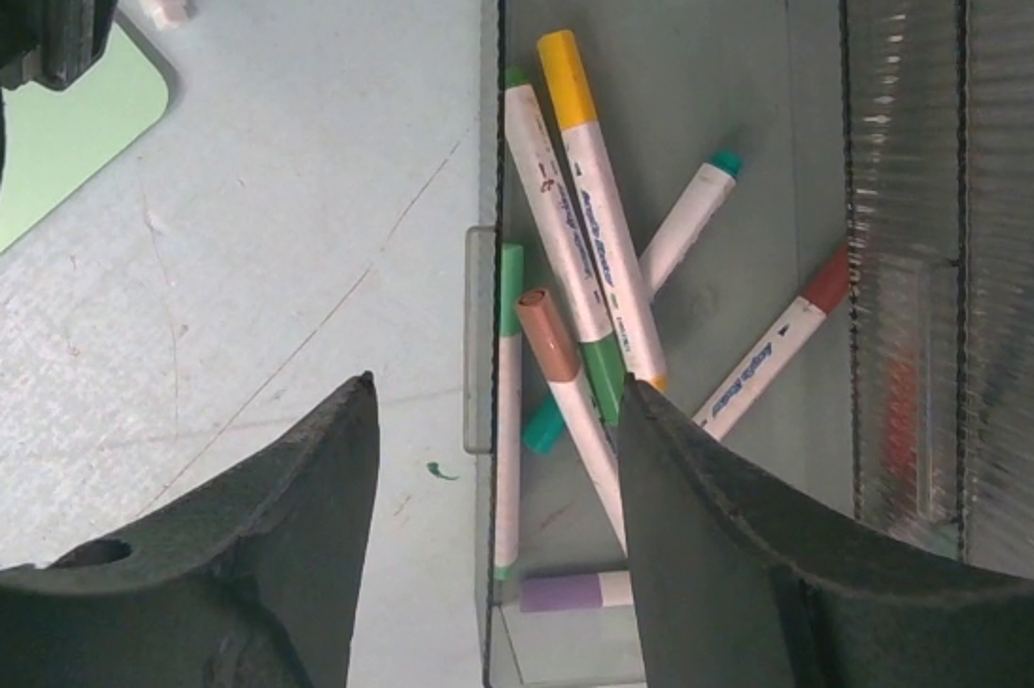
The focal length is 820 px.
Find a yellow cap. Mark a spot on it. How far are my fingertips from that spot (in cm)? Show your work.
Where the fingertips would meet: at (497, 393), depth ≈ 14.9 cm
Yellow cap: at (556, 46), depth ≈ 25.9 cm
Ahead = object depth - fingertip depth = 25.9 - 14.9 = 11.0 cm
Right of the fingertips ≈ 1.8 cm
Down from the fingertips ≈ -9.8 cm
Straight-line distance = sqrt(ahead^2 + right^2 + down^2) = sqrt(11.0^2 + 1.8^2 + (-9.8)^2) = 14.8 cm
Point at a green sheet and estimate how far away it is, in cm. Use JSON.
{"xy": [72, 129], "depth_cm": 25.9}
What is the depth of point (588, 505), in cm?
31.1
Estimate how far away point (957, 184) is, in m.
0.190
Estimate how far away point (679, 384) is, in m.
0.306
